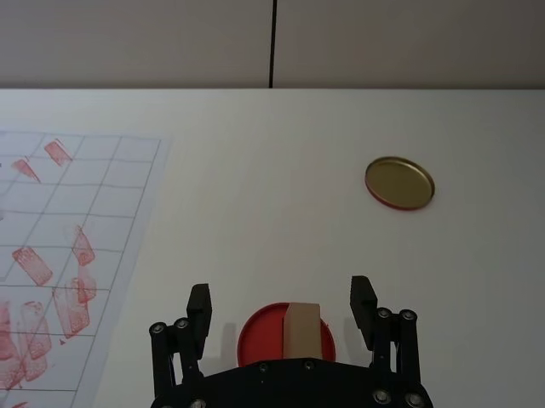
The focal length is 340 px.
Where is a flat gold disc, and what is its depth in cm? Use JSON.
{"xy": [399, 182], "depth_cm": 33.1}
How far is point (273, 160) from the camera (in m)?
0.338
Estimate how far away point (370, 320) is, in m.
0.149
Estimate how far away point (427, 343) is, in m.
0.255
